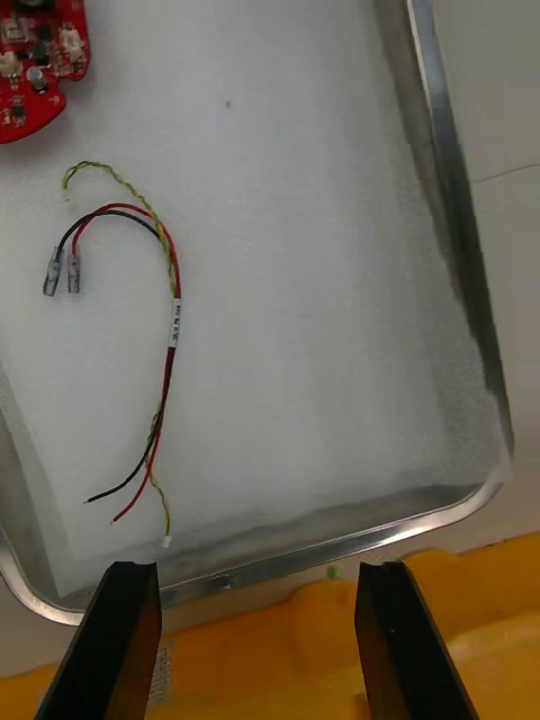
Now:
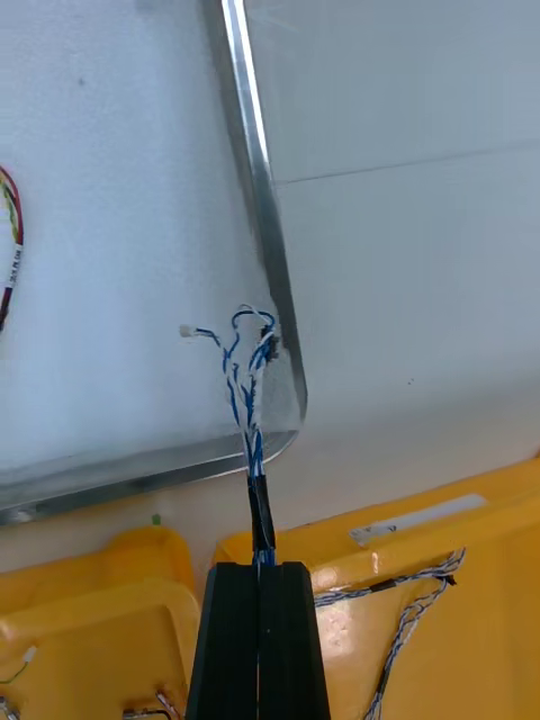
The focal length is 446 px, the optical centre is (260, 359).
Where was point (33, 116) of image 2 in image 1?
[181, 153]
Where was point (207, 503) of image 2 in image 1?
[387, 553]
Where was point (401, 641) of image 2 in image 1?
out of view
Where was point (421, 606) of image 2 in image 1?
out of view
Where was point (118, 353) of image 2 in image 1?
[288, 404]
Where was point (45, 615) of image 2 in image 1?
[255, 705]
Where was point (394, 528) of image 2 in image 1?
out of view
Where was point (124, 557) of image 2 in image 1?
[308, 619]
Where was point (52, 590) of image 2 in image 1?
[249, 668]
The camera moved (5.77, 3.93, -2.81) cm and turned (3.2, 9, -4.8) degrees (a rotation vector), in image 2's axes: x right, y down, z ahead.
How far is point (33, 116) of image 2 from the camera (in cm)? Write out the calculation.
In image 1: (181, 153)
Lens distortion: small
Without the rotation = (181, 153) rotated by (-3.2, -9, 4.8) degrees = (126, 167)
Shift in x = 126 − 33 = 93 px
Pixels from centre = 126 − 260 = -134 px
Depth = (focal length × move right − pixels from centre × move ahead) / shift = (446 × 5.77 − (-134) × (-2.81)) / 93 = (2573.42 − 376.54) / 93 = 2196.88 / 93 = 23.6 cm
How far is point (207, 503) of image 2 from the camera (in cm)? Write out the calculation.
In image 1: (387, 553)
Lens distortion: small
Without the rotation = (387, 553) rotated by (-3.2, -9, 4.8) degrees = (299, 584)
Shift in x = 299 − 207 = 92 px
Pixels from centre = 299 − 260 = 39 px
Depth = (focal length × move right − pixels from centre × move ahead) / shift = (446 × 5.77 − 39 × (-2.81)) / 92 = (2573.42 − (-109.59)) / 92 = 2683.01 / 92 = 29.2 cm
